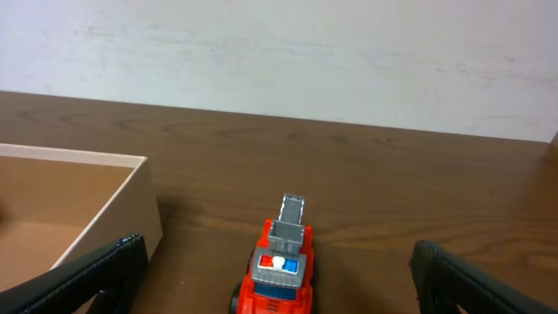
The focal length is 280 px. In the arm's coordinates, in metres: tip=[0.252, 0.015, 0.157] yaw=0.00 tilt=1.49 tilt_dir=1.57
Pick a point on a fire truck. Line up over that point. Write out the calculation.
Fire truck: at (279, 267)
Spot straight below the gripper: below the image
Gap right in the image ~ 0.004 m
Gap up in the image ~ 0.076 m
Image right, in the arm's axes = (cos(yaw), sin(yaw)) = (cos(0.00), sin(0.00)) = (1.000, 0.000)
Image up, in the arm's axes = (-sin(yaw), cos(yaw)) = (0.000, 1.000)
Move = gap right * image right + gap up * image up = 0.004 * (1.000, 0.000) + 0.076 * (0.000, 1.000) = (0.004, 0.076) m
New position = tip + move = (0.252, 0.015) + (0.004, 0.076) = (0.256, 0.091) m
Distance to move = sqrt(0.004**2 + 0.076**2) = 0.076 m
Lined up before moving (within 0.02 m)? 0.076 >= 0.02, so no
